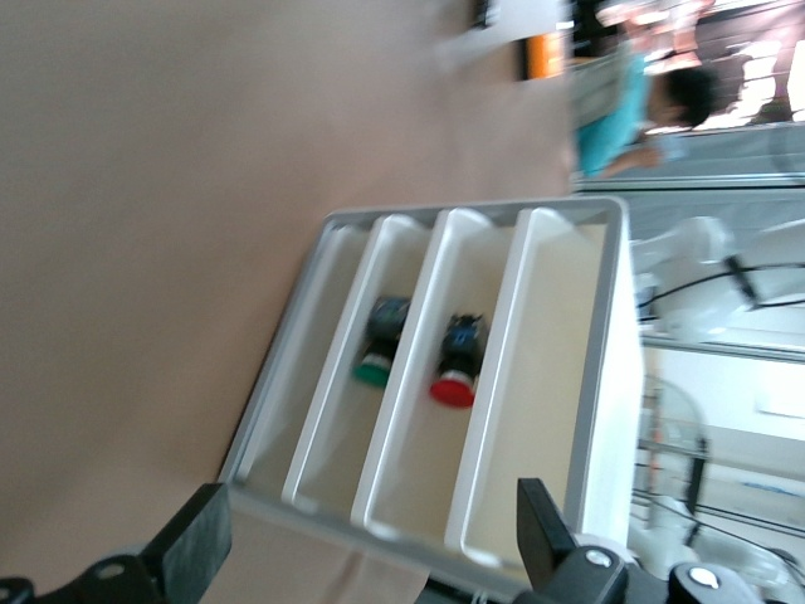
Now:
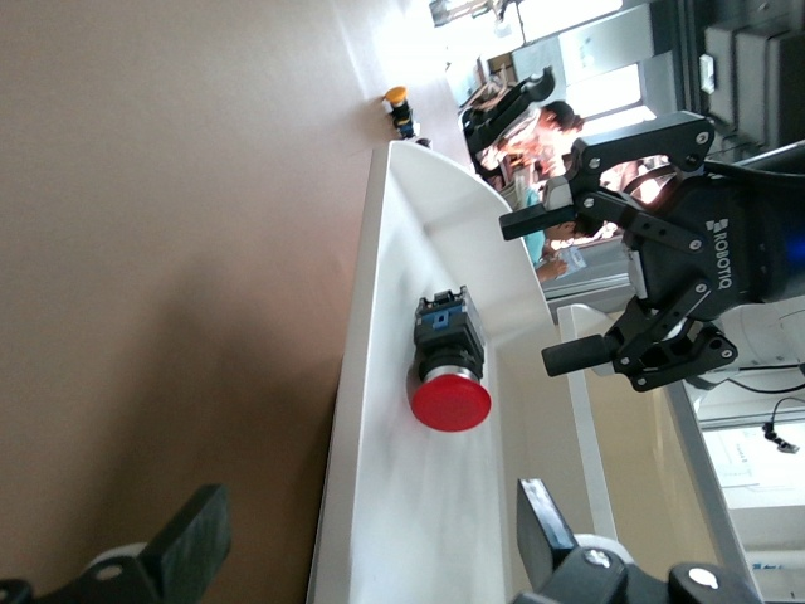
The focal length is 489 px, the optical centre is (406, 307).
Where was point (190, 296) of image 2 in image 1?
[134, 144]
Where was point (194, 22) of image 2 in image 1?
out of view
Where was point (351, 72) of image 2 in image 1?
out of view
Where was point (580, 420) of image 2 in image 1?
[497, 328]
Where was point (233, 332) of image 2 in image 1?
[184, 185]
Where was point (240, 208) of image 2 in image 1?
[206, 54]
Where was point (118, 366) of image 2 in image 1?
[46, 204]
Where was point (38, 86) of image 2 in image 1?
out of view
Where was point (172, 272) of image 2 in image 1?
[113, 118]
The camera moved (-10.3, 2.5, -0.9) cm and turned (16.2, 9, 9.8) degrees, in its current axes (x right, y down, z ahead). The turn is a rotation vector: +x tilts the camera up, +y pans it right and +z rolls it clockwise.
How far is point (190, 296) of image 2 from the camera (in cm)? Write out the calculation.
Same point in image 1: (134, 144)
Lens distortion: small
With the camera's turn undone = (134, 144) rotated by (-16.2, -9, -9.8) degrees = (23, 336)
Disparity in x = 23 - 190 = -167 px
Pixels from centre = 23 - 406 = -383 px
Depth = (focal length * move right - pixels from centre * move ahead) / disparity = (489 * (-10.3) - (-383) * (-0.9)) / (-167) = (-5036.7 - 344.7) / (-167) = -5381.4 / (-167) = 32.2 cm
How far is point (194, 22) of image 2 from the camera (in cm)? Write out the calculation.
Same point in image 1: out of view, so can't triangulate
Depth by eye ~ 37.9 cm
